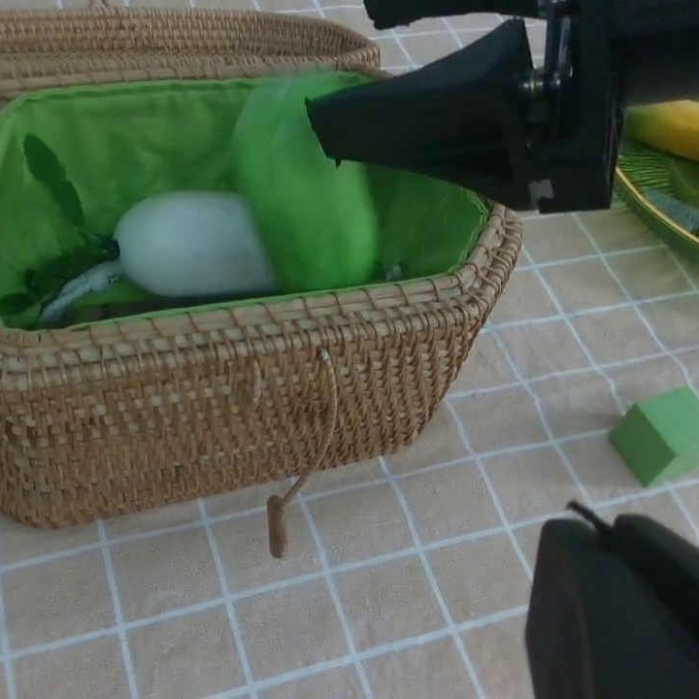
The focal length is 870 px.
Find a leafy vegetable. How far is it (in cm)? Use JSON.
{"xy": [306, 194], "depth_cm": 38.3}
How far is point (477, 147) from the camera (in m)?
0.31
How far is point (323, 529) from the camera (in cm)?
43.7
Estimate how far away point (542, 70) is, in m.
0.28
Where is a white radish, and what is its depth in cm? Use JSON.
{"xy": [190, 242], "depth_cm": 42.3}
